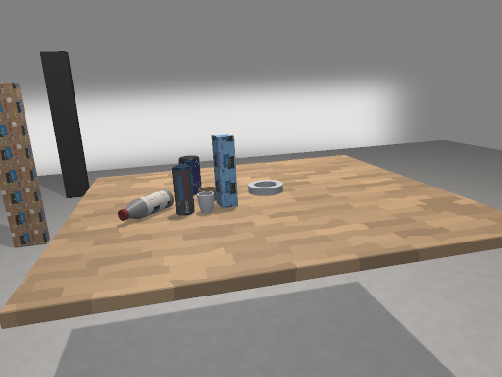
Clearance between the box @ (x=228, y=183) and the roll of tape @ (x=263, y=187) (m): 0.083
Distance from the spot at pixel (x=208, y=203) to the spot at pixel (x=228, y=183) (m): 0.088
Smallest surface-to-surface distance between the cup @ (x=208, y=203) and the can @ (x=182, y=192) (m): 0.011
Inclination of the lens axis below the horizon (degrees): 15
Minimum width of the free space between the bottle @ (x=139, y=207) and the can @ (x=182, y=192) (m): 0.034
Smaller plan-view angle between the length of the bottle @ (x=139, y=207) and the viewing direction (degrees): 32
